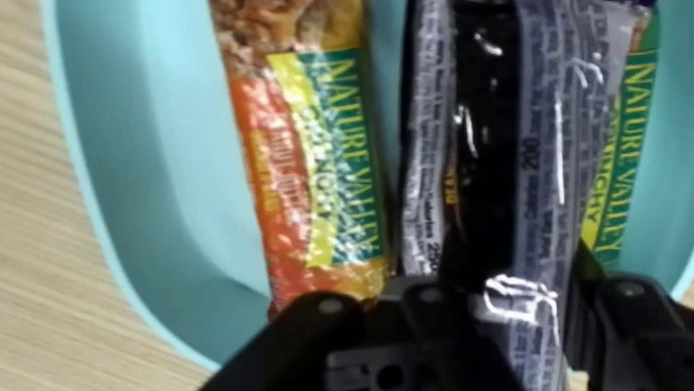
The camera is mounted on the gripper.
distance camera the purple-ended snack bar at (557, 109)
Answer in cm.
13.1 centimeters.
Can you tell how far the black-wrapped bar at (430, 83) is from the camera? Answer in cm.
Estimated at 17.3 centimeters.
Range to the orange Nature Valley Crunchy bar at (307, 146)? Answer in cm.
About 18.5 centimeters from the camera.
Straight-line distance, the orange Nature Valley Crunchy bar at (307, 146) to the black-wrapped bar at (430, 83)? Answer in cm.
It comes to 3.8 centimeters.
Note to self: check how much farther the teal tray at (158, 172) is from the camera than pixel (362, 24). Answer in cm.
The gap is 4.0 centimeters.
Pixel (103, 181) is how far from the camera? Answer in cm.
20.0 centimeters from the camera.
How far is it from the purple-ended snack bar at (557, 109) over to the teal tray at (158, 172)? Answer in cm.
About 13.7 centimeters.
